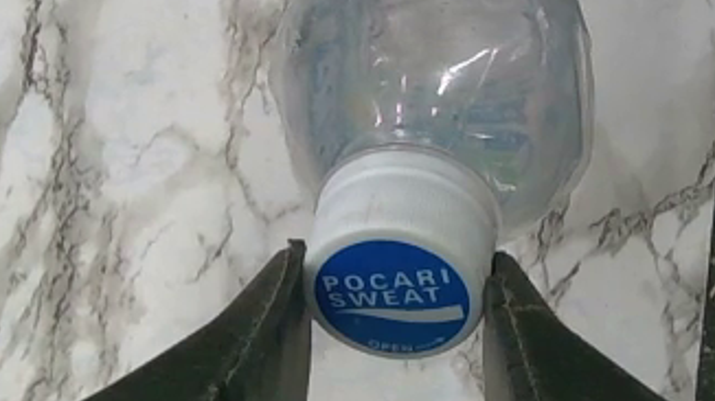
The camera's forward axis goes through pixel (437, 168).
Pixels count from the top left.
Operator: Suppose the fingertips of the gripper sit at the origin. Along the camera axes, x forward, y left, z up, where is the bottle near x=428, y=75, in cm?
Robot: (0.1, -0.5, 3.5)
